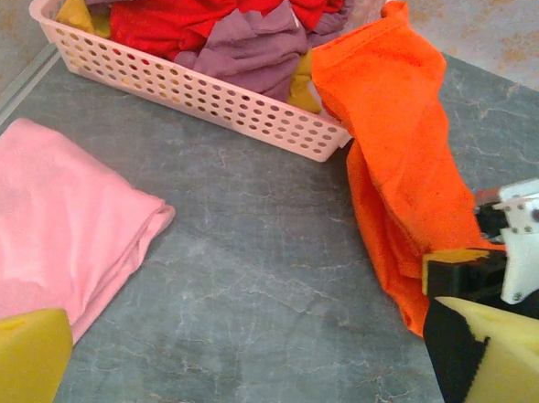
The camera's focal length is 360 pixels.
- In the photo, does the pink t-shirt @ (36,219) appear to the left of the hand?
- Yes
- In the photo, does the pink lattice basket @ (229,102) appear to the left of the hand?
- Yes
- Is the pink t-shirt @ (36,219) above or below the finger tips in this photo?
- Above
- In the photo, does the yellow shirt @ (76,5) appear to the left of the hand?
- Yes
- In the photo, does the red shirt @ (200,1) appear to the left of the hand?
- Yes
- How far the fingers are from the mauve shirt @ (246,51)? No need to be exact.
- Roughly 32cm
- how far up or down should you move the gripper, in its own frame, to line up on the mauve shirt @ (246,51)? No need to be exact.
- Up 3cm
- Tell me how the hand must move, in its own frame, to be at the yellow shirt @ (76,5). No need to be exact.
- Left 17cm, up 8cm and forward 33cm
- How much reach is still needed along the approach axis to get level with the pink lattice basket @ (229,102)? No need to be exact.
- Roughly 29cm
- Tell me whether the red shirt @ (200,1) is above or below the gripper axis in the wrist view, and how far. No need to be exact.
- Up 8cm
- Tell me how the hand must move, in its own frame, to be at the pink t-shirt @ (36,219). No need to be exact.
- Left 18cm, down 9cm and forward 19cm
